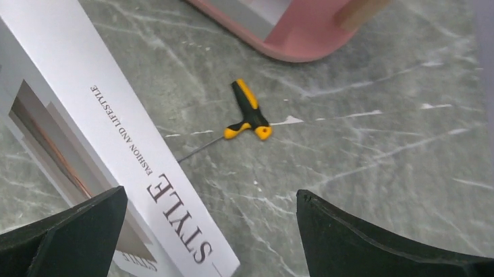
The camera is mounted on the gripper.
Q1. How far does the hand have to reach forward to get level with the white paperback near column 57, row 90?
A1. roughly 4.7 centimeters

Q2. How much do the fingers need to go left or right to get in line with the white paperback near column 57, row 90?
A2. left 8.1 centimeters

